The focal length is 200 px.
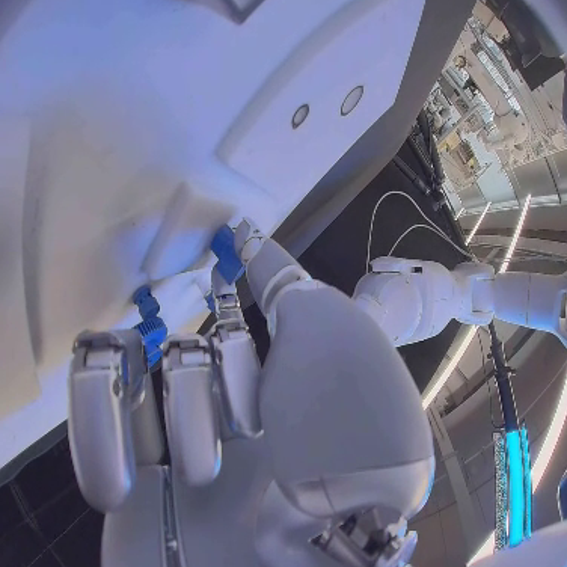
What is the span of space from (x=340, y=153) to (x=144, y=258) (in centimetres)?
18.8

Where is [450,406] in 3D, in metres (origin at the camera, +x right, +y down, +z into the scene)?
(2.495, 1.373, 2.185)

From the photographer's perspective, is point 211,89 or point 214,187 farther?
point 214,187

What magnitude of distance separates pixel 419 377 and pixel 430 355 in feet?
0.471

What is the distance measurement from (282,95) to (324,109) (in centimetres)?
4.3

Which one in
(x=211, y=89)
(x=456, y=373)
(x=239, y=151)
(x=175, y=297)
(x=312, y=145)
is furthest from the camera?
(x=456, y=373)

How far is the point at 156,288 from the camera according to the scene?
12.9 cm

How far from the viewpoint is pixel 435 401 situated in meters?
2.267

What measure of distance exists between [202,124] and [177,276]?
101 millimetres

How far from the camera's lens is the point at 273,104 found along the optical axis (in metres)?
0.081

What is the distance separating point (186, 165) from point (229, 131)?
0.076 ft

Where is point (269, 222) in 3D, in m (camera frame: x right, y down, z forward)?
(-0.014, -0.047, 0.194)

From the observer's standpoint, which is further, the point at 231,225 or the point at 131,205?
the point at 231,225

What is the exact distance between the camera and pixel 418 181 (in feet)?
1.865

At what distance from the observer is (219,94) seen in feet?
0.210

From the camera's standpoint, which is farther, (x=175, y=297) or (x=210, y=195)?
(x=175, y=297)

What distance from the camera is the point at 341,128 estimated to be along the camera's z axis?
0.148 m

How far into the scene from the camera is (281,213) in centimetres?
21.0

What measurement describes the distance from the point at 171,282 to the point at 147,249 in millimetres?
52

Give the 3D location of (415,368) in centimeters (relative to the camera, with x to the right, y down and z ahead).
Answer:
(86.2, 42.0, 111.0)

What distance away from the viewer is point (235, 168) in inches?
3.84

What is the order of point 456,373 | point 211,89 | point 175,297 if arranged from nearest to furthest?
point 211,89, point 175,297, point 456,373

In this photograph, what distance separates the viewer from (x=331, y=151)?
170mm
